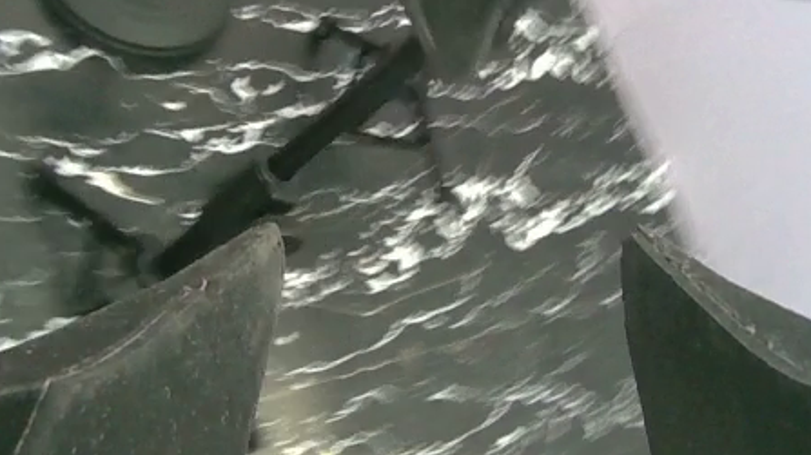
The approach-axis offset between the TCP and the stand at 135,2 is 0.260m.
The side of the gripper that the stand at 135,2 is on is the left.
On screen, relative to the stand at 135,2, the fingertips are lower.
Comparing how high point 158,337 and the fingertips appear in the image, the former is lower.
